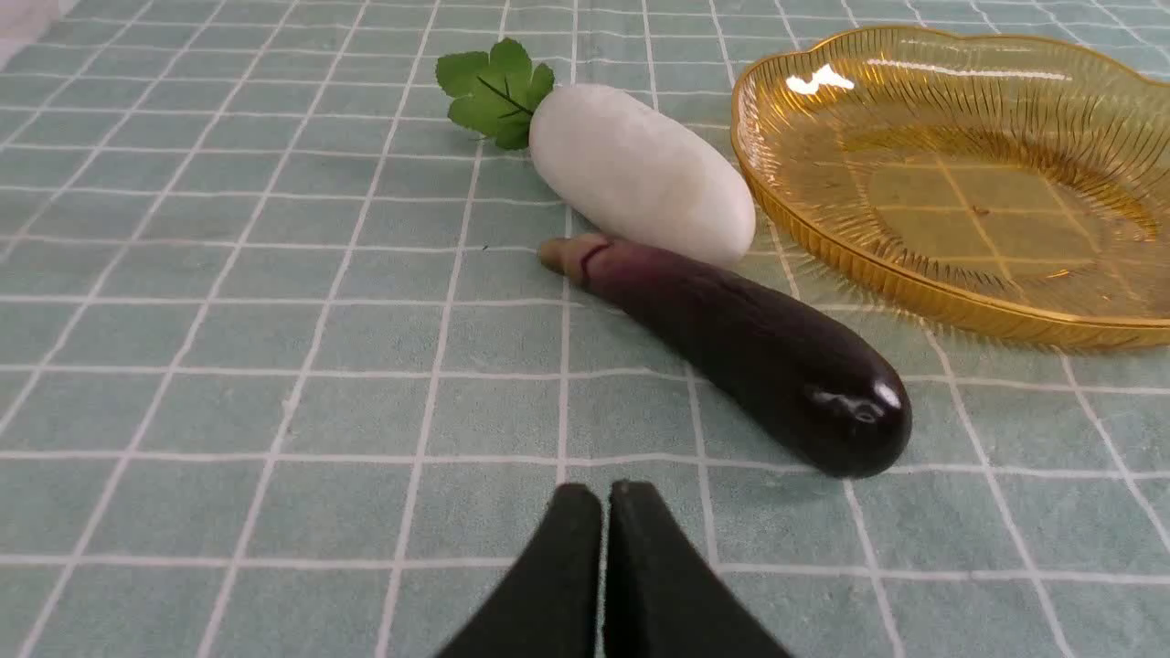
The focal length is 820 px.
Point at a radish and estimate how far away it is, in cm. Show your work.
Pixel: (627, 165)
Endpoints: (566, 201), (627, 93)
Apparent size = sqrt((627 - 566)^2 + (201 - 93)^2) = 124 px
Actual size ≈ 5.2 cm
Depth = focal length * actual size / apparent size = 820 * 5.2 / 124 = 34.4 cm
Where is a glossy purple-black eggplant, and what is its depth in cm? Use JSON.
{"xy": [814, 385], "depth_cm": 25.6}
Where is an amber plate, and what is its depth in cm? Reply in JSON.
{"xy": [952, 156], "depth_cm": 41.9}
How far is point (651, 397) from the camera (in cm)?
29.0
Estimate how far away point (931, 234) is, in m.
0.370
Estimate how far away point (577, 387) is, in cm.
29.4
